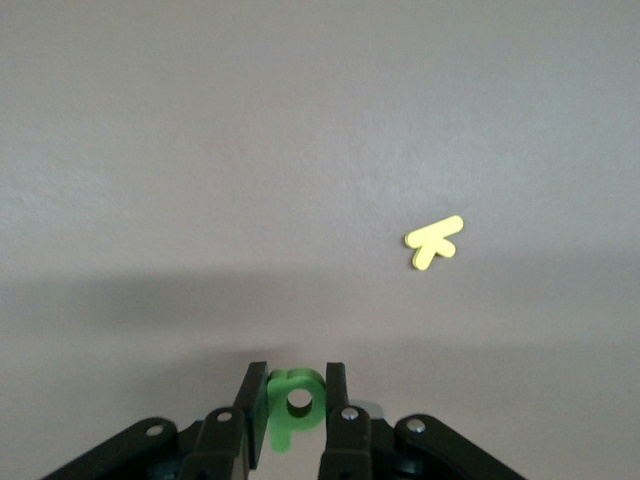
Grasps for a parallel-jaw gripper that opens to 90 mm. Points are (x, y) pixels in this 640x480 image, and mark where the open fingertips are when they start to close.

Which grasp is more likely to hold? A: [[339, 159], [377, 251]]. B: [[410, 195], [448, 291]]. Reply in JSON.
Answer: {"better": "B", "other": "misses"}

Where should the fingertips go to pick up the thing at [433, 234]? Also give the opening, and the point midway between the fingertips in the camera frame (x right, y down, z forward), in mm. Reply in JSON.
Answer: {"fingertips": [[421, 207], [447, 275]], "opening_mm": 43, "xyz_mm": [65, 0, 224]}

